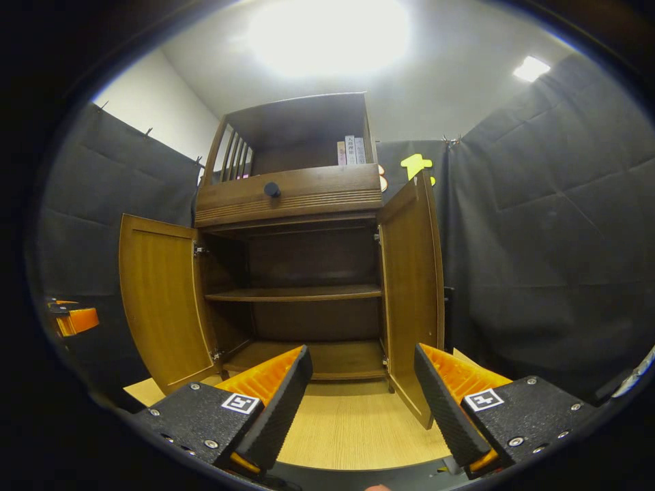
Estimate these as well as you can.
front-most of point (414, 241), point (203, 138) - Point (414, 241)
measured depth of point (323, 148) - 0.903 m
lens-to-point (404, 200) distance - 0.354 m
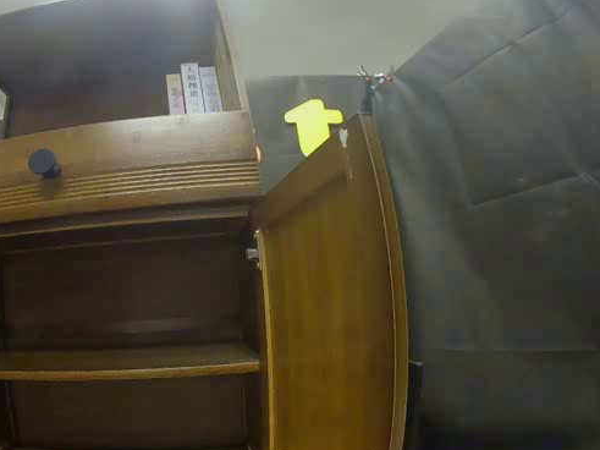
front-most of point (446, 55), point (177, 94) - Point (177, 94)
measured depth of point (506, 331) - 0.759 m
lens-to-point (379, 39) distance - 1.587 m
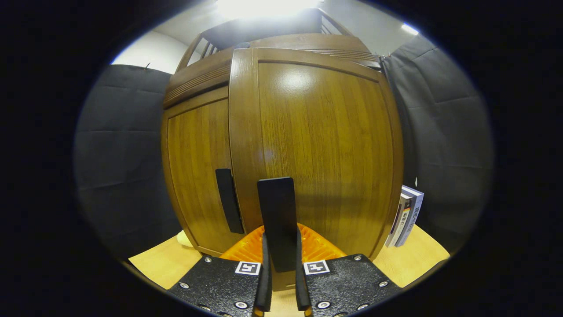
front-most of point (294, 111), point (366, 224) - Point (294, 111)
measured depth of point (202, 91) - 0.243 m
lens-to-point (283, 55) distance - 0.142 m
